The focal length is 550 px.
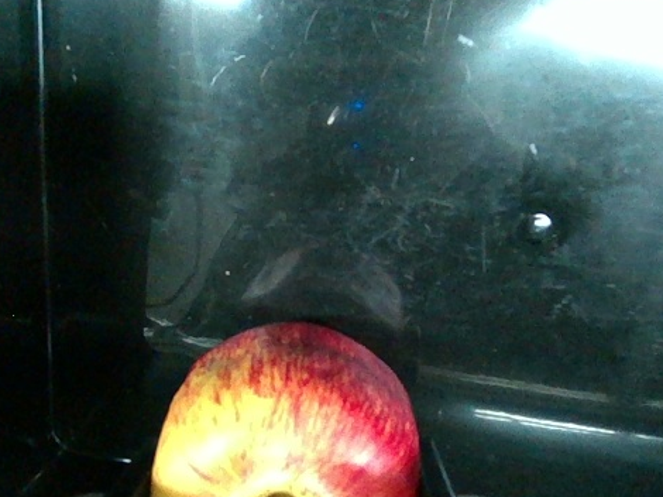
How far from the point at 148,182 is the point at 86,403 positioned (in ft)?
0.28

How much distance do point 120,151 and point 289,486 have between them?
10.9cm

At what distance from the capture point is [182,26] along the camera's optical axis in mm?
155

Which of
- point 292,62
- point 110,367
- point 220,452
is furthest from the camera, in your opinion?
point 110,367

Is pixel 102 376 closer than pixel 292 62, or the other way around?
pixel 292 62

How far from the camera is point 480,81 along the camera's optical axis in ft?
0.50

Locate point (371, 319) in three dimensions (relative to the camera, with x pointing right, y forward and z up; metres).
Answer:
(0.013, 0.173, -0.023)

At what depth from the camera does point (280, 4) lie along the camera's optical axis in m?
0.15

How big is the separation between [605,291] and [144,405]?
0.16 metres

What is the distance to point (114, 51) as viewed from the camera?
15.8cm

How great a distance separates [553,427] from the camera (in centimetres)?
17.6

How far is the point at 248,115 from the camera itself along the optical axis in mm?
160

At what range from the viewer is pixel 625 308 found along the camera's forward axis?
0.540 feet

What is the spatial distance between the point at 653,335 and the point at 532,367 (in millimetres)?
37

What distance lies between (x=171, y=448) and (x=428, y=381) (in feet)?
0.28

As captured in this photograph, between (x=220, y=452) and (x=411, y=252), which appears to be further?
(x=411, y=252)

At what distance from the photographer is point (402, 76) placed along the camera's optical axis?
0.504ft

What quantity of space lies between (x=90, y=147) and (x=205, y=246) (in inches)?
1.78

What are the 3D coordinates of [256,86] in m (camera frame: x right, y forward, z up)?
(-0.022, 0.158, 0.046)

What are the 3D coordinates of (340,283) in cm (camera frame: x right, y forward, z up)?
(0.3, 17.1, -1.1)

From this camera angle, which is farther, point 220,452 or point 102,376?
point 102,376

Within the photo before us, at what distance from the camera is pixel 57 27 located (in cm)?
15.8

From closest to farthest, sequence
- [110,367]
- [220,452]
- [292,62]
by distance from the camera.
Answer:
[220,452] < [292,62] < [110,367]
